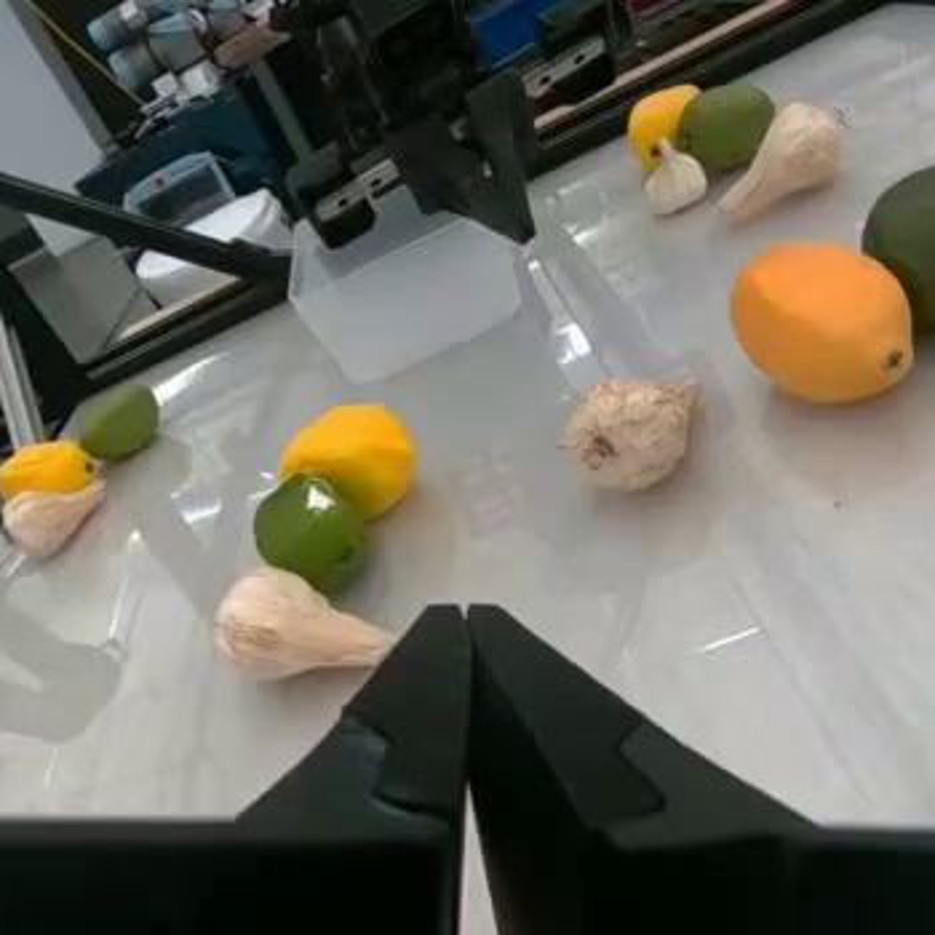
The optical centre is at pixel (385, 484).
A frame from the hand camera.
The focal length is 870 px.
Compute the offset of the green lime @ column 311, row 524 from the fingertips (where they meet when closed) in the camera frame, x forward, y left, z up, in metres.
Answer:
(0.236, 0.042, 0.003)
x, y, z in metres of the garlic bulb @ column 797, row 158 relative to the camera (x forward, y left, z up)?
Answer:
(0.434, -0.204, 0.164)
